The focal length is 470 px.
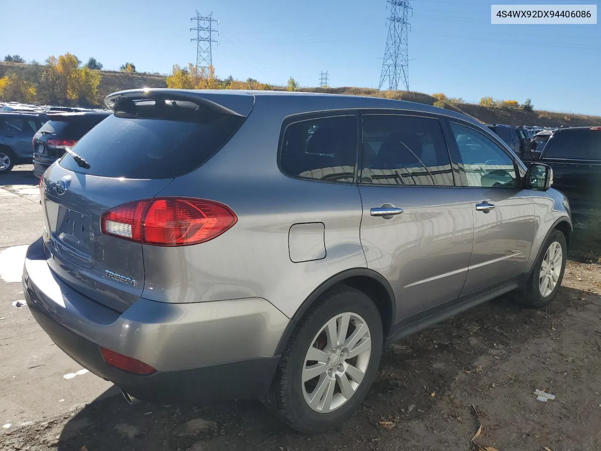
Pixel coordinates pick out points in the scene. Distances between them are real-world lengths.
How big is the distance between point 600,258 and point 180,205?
259 inches

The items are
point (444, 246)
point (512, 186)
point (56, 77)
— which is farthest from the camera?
point (56, 77)

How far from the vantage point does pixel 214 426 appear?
2.62 meters

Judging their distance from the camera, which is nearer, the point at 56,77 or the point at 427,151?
the point at 427,151

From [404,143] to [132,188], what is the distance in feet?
5.74

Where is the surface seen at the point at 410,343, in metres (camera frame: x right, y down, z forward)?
(0.88, 0.94, 3.77)

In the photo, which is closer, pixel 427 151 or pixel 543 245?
pixel 427 151

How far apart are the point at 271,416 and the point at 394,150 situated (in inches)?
69.5

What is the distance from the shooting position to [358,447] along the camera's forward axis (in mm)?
2510

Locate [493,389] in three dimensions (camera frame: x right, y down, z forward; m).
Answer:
(1.28, 1.09, 3.13)

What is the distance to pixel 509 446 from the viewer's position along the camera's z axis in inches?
101

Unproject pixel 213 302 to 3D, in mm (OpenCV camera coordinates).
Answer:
(-372, 330, 2023)

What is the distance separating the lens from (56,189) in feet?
8.38

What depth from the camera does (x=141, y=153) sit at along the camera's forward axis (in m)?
2.28

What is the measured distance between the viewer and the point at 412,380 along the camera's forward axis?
3182 mm

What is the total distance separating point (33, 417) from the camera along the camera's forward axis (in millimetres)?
2641

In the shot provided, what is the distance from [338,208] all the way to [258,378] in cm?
93

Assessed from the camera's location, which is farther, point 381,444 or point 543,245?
point 543,245

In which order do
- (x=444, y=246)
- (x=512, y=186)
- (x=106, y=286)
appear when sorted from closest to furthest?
(x=106, y=286), (x=444, y=246), (x=512, y=186)

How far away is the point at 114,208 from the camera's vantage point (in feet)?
6.82

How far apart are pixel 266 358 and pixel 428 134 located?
191cm

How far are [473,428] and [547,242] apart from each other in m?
2.41

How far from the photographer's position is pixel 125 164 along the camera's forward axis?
2.26 metres
